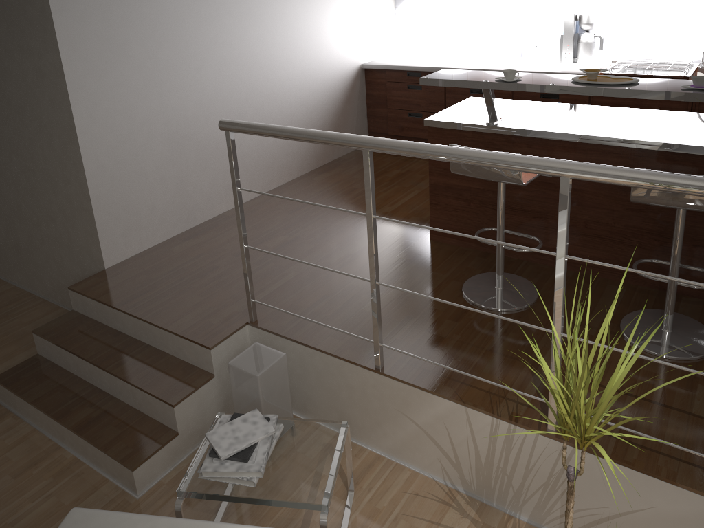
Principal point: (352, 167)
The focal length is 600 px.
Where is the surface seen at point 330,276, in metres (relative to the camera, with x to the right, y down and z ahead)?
(-0.12, 0.62, 3.46)

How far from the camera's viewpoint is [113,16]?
139 inches

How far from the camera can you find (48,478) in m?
2.74

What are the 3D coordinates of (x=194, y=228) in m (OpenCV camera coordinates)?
(-1.11, 0.43, 4.23)

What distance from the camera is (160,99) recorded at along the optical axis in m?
3.89

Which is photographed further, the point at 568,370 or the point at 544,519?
the point at 544,519

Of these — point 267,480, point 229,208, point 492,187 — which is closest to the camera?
point 267,480

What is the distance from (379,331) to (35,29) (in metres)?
2.53

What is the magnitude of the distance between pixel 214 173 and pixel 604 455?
11.5 feet

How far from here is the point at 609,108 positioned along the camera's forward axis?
11.7 feet

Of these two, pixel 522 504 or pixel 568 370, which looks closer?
pixel 568 370

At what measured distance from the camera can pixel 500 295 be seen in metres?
3.10

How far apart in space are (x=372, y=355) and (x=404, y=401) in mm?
252

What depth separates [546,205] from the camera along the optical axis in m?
3.32

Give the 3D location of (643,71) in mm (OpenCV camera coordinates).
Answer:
(2365, -784, 4890)

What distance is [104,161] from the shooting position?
142 inches

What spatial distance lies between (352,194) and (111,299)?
196 centimetres

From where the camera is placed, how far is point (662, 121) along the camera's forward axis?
10.6 ft

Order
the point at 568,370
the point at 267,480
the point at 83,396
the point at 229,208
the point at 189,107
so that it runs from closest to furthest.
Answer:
the point at 568,370 → the point at 267,480 → the point at 83,396 → the point at 189,107 → the point at 229,208

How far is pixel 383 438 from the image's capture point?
2723 mm

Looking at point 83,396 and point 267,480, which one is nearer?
point 267,480

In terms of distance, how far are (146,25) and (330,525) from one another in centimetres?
291

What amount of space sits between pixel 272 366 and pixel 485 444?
949 millimetres
